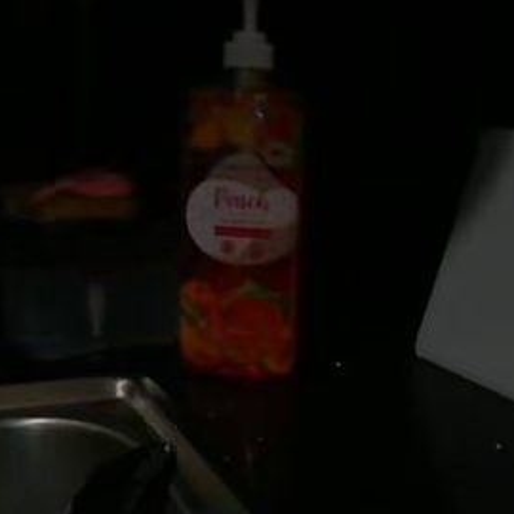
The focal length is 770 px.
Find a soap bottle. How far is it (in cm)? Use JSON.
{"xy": [246, 124], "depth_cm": 51.4}
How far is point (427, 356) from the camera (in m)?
0.629
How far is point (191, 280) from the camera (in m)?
0.554
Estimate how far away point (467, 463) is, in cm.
44.5
